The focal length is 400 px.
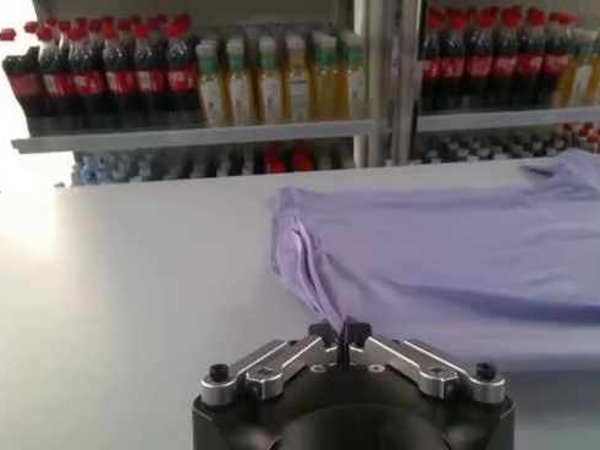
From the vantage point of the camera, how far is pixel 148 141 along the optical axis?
102.6 centimetres

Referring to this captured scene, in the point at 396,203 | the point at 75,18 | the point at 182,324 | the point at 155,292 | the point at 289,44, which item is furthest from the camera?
the point at 75,18

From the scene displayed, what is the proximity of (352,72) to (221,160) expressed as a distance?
481 mm

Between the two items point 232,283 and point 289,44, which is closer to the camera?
point 232,283

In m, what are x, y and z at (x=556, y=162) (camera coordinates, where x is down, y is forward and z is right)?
(-0.086, 0.537, 0.352)

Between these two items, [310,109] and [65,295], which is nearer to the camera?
[65,295]

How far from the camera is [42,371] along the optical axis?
269 mm

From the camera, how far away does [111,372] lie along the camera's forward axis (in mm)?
266

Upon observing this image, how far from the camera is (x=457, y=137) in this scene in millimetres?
1316

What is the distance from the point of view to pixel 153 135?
1018mm

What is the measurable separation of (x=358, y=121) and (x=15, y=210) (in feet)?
2.578

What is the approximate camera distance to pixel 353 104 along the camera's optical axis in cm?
104.3

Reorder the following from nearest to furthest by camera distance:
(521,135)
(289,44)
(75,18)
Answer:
(289,44), (75,18), (521,135)

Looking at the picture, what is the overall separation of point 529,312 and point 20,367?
0.361 metres

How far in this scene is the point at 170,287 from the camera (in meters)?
0.341

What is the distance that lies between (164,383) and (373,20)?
1025 millimetres

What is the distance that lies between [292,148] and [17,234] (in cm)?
89.8

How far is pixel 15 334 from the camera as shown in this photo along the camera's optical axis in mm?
301

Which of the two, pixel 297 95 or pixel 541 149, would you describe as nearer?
pixel 297 95

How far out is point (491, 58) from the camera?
1037 millimetres

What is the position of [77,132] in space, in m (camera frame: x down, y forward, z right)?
(-0.227, 1.013, -0.548)

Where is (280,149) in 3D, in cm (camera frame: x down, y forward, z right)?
(-22.4, 121.6, -5.7)

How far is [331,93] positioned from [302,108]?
85mm
